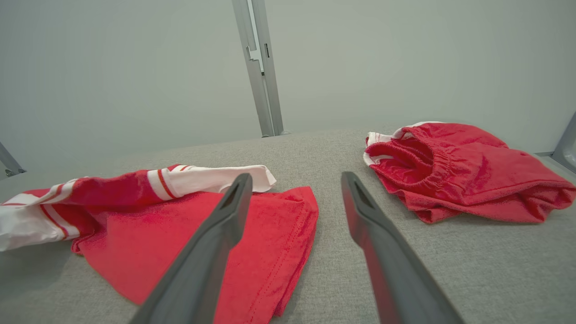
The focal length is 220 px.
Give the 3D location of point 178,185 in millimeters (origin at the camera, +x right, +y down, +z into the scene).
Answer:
(-117, 25, 237)

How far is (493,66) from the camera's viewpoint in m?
0.629

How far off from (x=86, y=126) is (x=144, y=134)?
0.637 ft

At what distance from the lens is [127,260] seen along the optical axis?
196 millimetres

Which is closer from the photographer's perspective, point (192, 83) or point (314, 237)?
point (314, 237)

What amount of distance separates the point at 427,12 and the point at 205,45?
1.942 ft

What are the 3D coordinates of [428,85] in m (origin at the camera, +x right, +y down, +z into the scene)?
(0.421, -0.228, 0.662)

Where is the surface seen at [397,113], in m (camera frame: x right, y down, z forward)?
(0.348, -0.153, 0.710)

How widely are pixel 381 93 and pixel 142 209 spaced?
67.2 cm

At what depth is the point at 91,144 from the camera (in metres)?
0.759

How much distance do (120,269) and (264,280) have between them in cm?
13.2

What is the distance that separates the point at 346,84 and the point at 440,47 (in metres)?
0.272

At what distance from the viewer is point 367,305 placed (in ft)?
0.541

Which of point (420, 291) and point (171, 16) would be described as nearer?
point (420, 291)

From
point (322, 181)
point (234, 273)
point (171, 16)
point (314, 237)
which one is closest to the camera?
point (234, 273)

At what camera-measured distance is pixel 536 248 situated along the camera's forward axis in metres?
0.183

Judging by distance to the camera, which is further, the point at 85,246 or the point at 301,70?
the point at 301,70

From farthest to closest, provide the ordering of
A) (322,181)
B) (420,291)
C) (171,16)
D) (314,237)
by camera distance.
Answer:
1. (171,16)
2. (322,181)
3. (314,237)
4. (420,291)

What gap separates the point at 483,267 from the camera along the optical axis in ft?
0.578

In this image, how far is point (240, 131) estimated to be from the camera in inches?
29.04

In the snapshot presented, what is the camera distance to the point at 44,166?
0.806m

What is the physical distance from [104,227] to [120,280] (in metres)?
0.077

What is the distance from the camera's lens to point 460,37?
0.592 m
